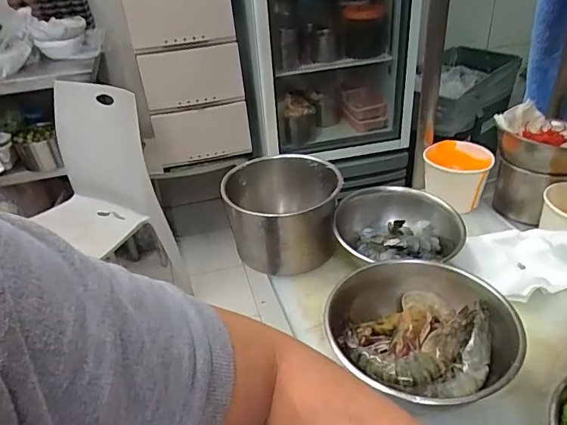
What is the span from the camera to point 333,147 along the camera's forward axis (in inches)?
72.61

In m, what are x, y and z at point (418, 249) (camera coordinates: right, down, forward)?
(0.158, 0.044, 0.535)

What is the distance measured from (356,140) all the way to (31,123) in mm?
1202

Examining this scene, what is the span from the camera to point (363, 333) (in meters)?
0.438

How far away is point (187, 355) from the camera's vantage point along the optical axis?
20.4cm

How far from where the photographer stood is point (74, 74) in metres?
1.582

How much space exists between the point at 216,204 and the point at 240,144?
69.3cm

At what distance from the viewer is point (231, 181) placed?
2.063 ft

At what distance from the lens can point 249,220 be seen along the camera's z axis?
0.528m

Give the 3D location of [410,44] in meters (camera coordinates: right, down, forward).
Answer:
(0.468, -0.615, 1.684)

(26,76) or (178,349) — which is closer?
(178,349)

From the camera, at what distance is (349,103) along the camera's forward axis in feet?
6.893

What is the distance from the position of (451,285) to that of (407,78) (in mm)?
1485

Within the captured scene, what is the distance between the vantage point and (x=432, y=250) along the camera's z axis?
0.546 m

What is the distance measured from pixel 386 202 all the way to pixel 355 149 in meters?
1.262

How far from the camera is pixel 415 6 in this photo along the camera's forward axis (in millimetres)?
1578

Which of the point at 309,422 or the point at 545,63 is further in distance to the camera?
the point at 545,63

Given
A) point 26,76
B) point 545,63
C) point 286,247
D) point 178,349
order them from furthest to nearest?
point 26,76, point 545,63, point 286,247, point 178,349

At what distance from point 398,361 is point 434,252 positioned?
0.608ft

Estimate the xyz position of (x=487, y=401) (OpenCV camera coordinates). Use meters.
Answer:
(0.188, 0.174, 0.421)

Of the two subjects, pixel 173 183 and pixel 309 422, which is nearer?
pixel 309 422

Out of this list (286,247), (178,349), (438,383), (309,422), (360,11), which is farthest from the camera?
(360,11)

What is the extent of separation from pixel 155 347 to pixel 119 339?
2.1 cm
